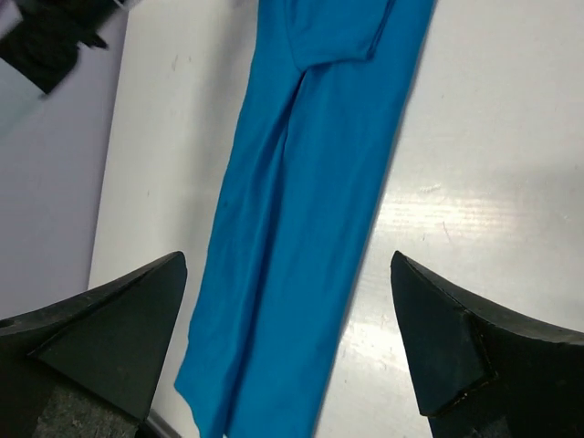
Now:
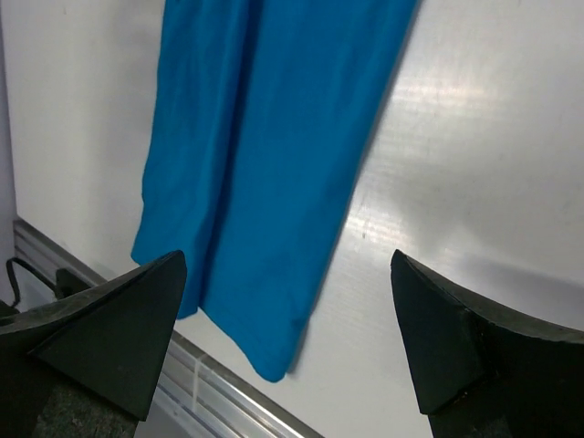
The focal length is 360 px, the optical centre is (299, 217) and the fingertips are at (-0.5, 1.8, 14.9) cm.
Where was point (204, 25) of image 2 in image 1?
[242, 223]
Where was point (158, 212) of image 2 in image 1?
[199, 351]
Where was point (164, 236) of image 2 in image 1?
[202, 372]
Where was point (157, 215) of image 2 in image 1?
[198, 354]
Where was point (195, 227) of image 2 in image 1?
[226, 367]
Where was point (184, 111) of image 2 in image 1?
[225, 277]
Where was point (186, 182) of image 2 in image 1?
[222, 330]
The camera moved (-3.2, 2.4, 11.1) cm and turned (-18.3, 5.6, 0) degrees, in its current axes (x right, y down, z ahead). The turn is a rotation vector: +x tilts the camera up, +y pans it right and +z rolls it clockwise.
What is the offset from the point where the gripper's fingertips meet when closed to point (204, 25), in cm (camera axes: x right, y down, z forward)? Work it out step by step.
Match in image 1: (242, 223)
Lens distortion: small
Without the rotation = (242, 223) rotated by (18.3, -5.6, 0) degrees = (201, 103)
Disparity in y = 103 - 25 = 78 px
Pixels from centre = 103 - 217 = -114 px
Depth = (focal length * move down - pixels from centre * move ahead) / disparity = (360 * 2.4 - (-114) * 11.1) / 78 = (864 - (-1265.4)) / 78 = 2129.4 / 78 = 27.3 cm
Right of the camera: about -7.3 cm
Down from the camera: about -14.7 cm
From the fingertips = (right, down, depth) - fingertips = (-7.3, -14.7, 27.3) - (-0.5, 1.8, 14.9) = (-6.8, -16.5, 12.4) cm
If I closed now, would that point be between the fingertips? no
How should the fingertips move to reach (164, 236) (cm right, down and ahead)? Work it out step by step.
Match in image 1: (202, 372)
Lens distortion: small, but the point shifts too little to triangulate reliably
Depth by eye: about 32.9 cm
Right of the camera = (x - centre x) * depth / focal length = (164 - 299) * 32.9 / 360 = -12.3 cm
Down from the camera = (y - centre y) * depth / focal length = (236 - 217) * 32.9 / 360 = 1.7 cm
From the fingertips = (right, down, depth) - fingertips = (-12.3, 1.7, 32.9) - (-0.5, 1.8, 14.9) = (-11.8, -0.1, 18.0) cm
If I closed now, would that point be between the fingertips? no
